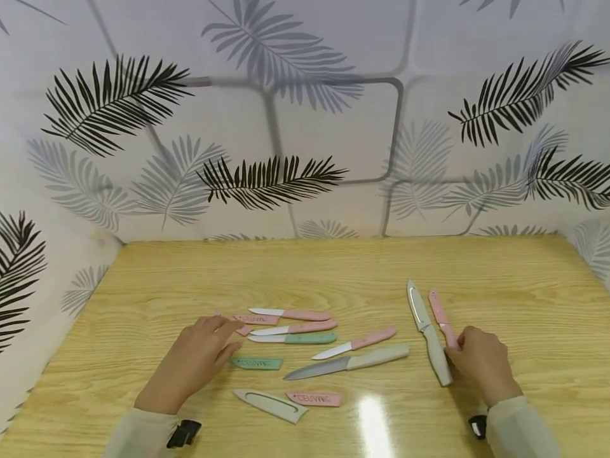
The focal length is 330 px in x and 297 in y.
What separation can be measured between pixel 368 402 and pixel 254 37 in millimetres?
569

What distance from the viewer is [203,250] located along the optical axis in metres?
0.750

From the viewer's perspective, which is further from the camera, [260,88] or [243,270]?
[243,270]

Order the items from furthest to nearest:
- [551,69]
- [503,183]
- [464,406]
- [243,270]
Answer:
[243,270], [503,183], [464,406], [551,69]

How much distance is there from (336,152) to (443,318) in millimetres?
373

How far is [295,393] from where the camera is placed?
0.498 m

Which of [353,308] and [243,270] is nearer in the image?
[353,308]

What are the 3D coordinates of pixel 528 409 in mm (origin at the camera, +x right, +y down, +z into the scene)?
(260, 233, 361)

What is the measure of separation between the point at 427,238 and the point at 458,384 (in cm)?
34.0

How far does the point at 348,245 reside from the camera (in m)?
0.721

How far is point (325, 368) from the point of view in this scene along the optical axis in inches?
20.48

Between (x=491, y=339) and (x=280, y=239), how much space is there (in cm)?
46.5

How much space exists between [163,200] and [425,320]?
54.0 centimetres

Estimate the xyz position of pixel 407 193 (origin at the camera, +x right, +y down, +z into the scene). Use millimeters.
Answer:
(195, -74, 609)

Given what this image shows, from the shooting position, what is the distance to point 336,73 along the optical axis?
0.439 m

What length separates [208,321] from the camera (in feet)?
1.608

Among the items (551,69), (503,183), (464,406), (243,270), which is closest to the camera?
(551,69)

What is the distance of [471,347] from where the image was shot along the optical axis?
449mm

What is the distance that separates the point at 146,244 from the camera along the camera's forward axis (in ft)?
2.546

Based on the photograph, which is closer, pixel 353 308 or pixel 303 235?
pixel 353 308

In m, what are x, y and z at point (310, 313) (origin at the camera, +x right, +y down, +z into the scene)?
(0.010, 0.170, 0.596)

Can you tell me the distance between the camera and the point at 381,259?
687 millimetres

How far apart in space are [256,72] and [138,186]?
32.6 cm
